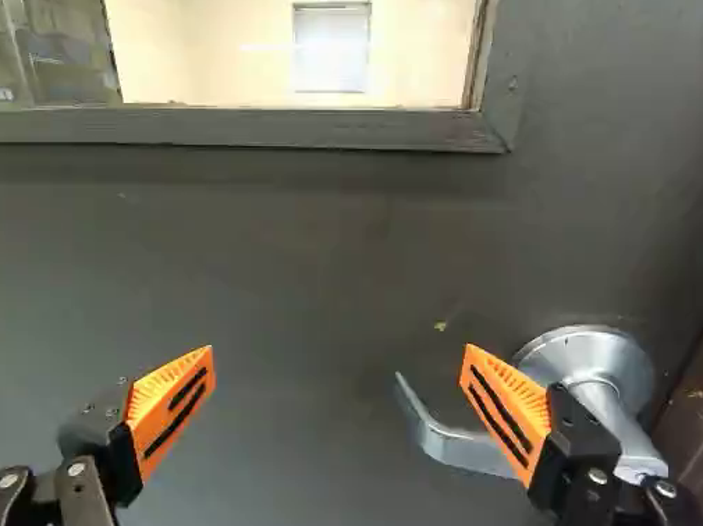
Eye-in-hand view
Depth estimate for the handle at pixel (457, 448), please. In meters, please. Looks like 0.178 meters.
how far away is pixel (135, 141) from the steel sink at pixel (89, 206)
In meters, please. I don't see a steel sink.
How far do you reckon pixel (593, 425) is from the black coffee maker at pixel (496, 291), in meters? I can't see the black coffee maker here.
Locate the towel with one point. No towel in view, so I can't say.
